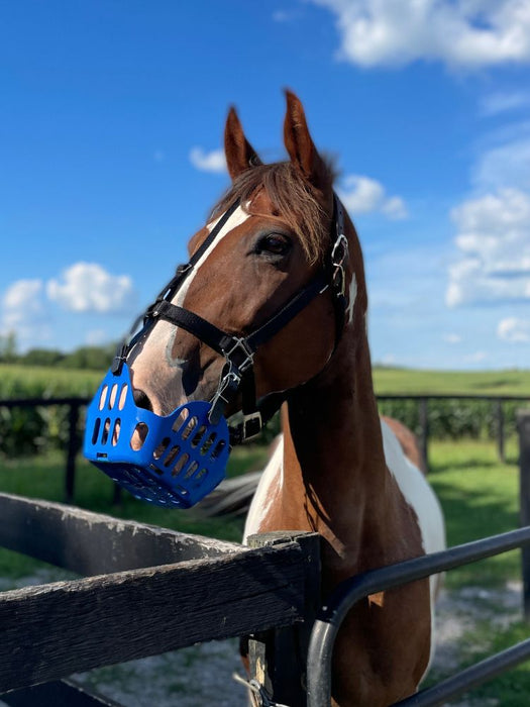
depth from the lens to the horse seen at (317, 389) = 64.4 in.
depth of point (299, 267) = 60.6 in.
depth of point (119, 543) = 55.8 in.
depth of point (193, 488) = 55.3 in.
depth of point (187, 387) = 55.9 in.
